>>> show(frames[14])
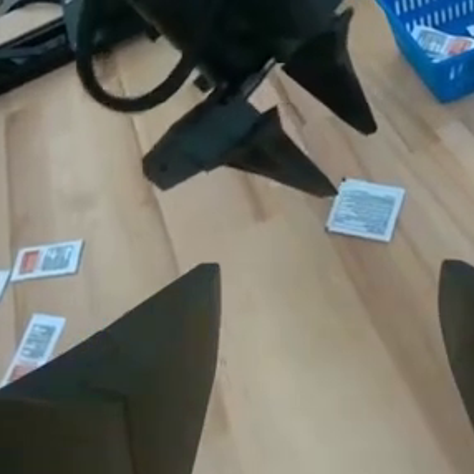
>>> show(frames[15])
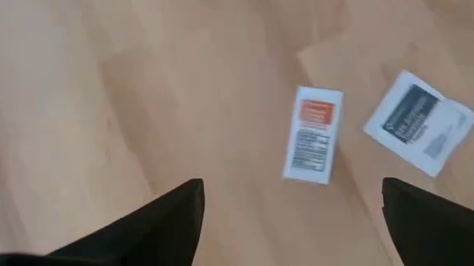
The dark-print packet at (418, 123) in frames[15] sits 20.5 centimeters from the camera.
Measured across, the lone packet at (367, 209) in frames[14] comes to 5.0 centimeters.
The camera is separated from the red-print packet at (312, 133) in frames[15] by 21.6 centimeters.
